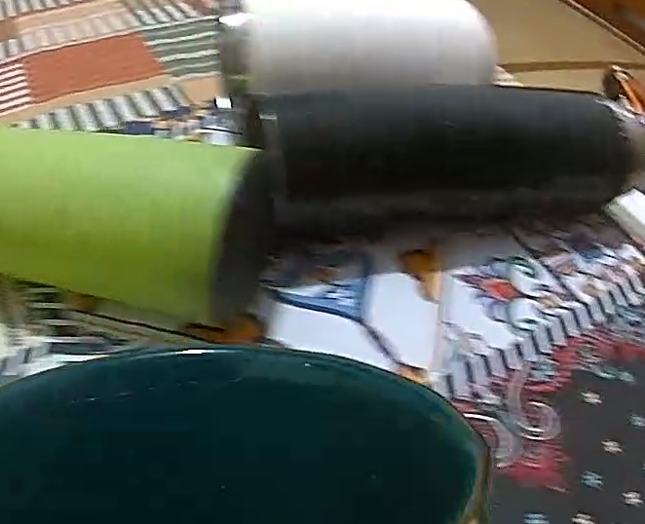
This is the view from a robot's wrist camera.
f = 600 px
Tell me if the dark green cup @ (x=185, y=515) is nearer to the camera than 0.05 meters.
No

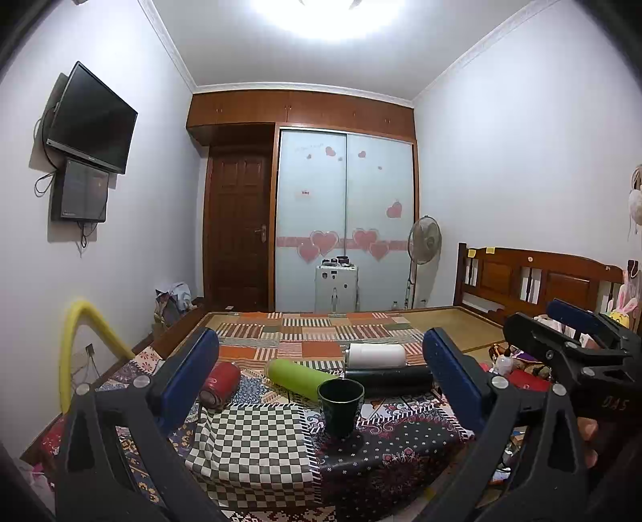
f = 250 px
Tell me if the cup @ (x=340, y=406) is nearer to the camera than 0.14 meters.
No

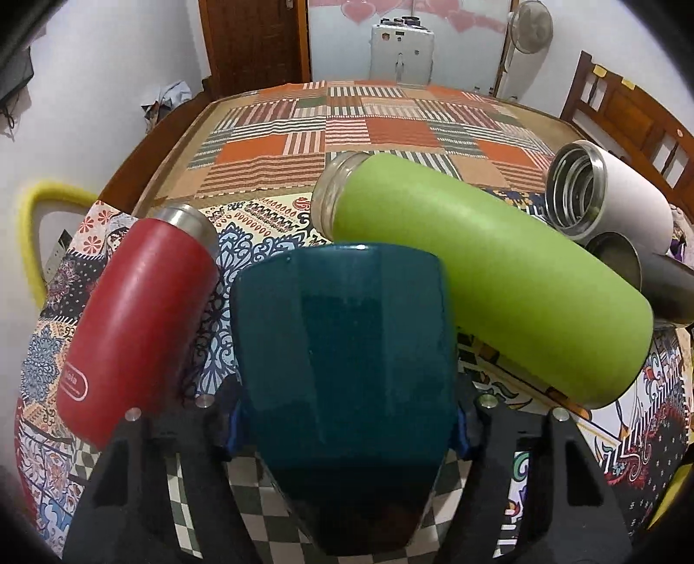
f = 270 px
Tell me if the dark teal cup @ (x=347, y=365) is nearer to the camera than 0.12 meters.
Yes

